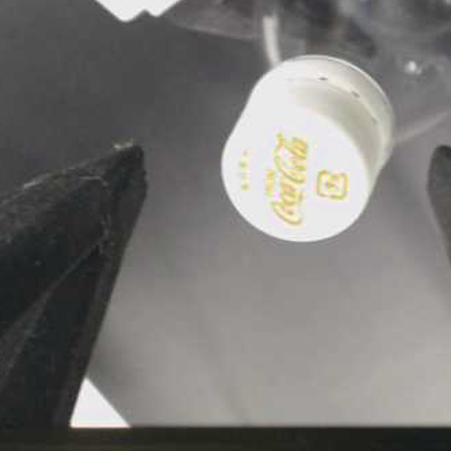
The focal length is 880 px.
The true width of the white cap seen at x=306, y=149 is 1.2 inches.
